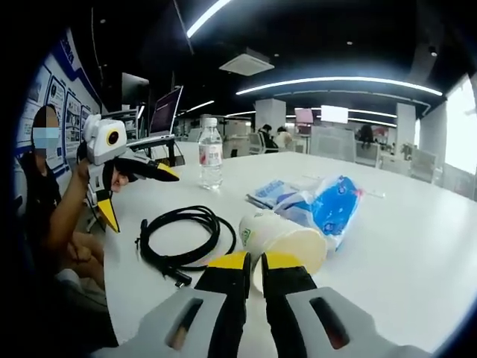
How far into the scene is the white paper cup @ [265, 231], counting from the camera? around 12 cm
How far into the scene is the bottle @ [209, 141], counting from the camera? around 36 cm
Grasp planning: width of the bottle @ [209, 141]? around 6 cm
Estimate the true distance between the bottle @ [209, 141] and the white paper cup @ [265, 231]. around 29 cm
